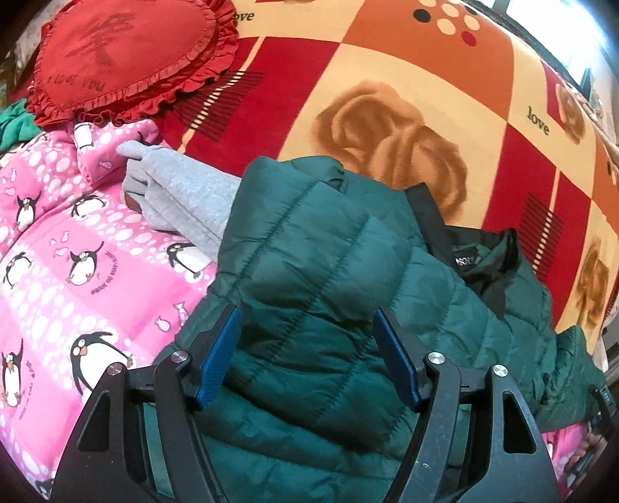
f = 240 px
[request] Need depth of the point at <168, 117> from the camera. Answer in a sentence.
[reply] The camera sees the point at <168, 117> at a depth of 265 mm.
[request] Which object has the greater depth, the point at <209, 106> or the point at <135, 298>? Answer in a sentence.
[reply] Out of the point at <209, 106> and the point at <135, 298>, the one further from the camera is the point at <209, 106>.
[request] The point at <233, 223> is how far from the camera? Answer in a sentence.
[reply] The camera depth at the point at <233, 223> is 166 mm.
[request] Is distance camera to the point at <311, 428> smaller than 210 mm?
[reply] Yes
[request] What distance is the point at <392, 275> from the camera at? Answer in a sentence.
[reply] From the lens, the point at <392, 275> is about 145 mm away.
[request] Can you tell if the point at <467, 343> is more than 300 mm away from the camera?
[reply] No
[request] what's the real distance the point at <311, 428> to the point at <209, 106>
Answer in a sentence.
[reply] The segment joining the point at <311, 428> and the point at <209, 106> has a length of 373 mm.
[request] Give the 3D distance separating the point at <392, 275> and the point at <168, 117>. Answer in a sentence.
[reply] The straight-line distance between the point at <392, 275> and the point at <168, 117> is 355 mm.
